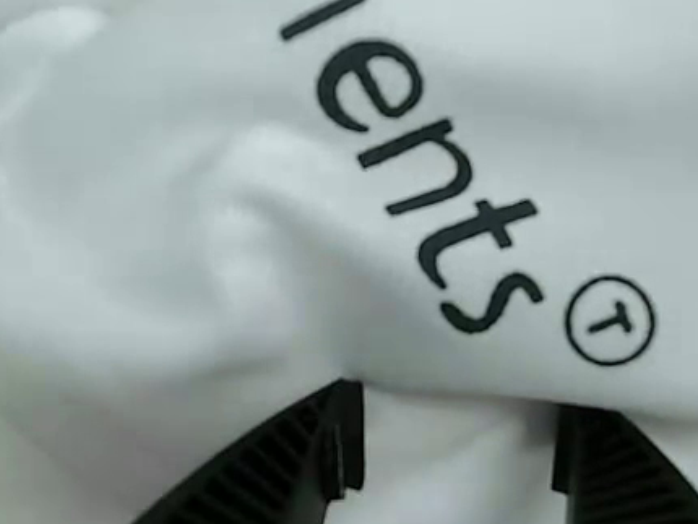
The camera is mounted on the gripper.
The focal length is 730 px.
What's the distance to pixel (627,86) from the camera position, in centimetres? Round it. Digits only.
10
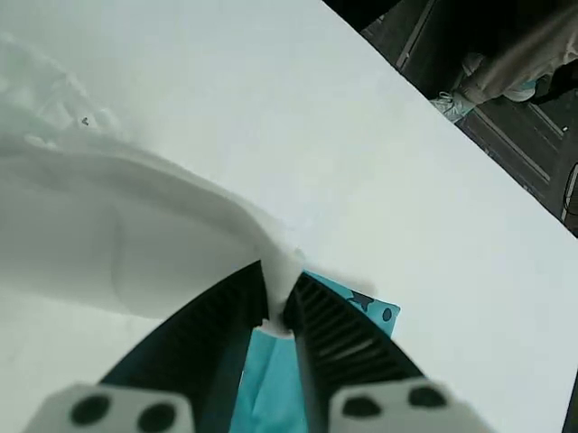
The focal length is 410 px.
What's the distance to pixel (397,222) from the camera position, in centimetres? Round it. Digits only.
39
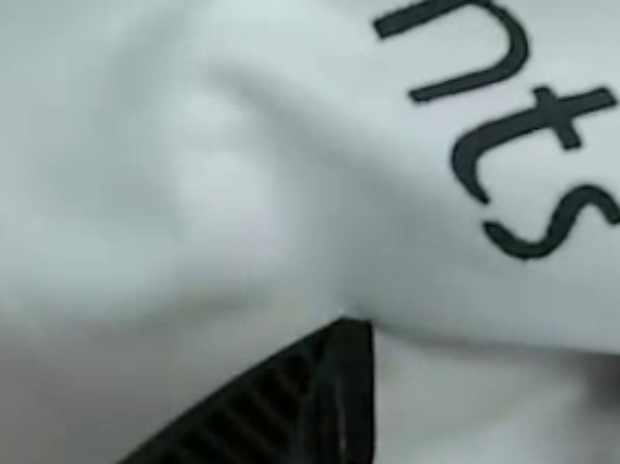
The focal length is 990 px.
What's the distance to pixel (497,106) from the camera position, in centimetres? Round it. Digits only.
12
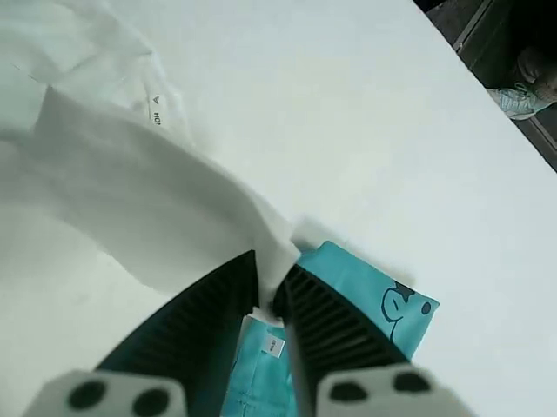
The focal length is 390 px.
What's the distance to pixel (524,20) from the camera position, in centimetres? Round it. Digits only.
134
